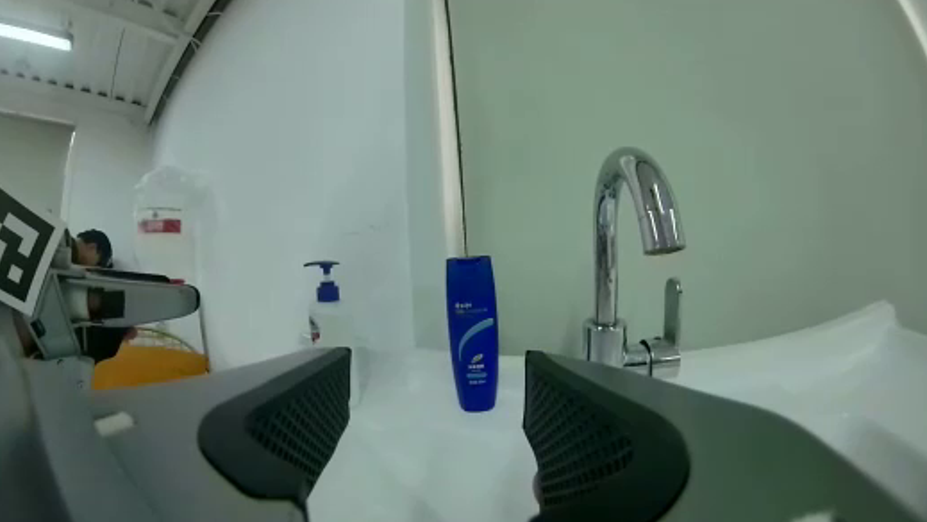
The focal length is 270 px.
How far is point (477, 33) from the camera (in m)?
0.547
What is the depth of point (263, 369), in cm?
6.5
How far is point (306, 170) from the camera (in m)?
0.549
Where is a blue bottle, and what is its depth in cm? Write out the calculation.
Pixel: (472, 335)
Edge pixels: (449, 334), (497, 334)
Size in pixels = 497 - 449 = 48 px
True size ~ 5.2 cm
Distance = focal length * true size / size in pixels = 270 * 5.2 / 48 = 29.2 cm
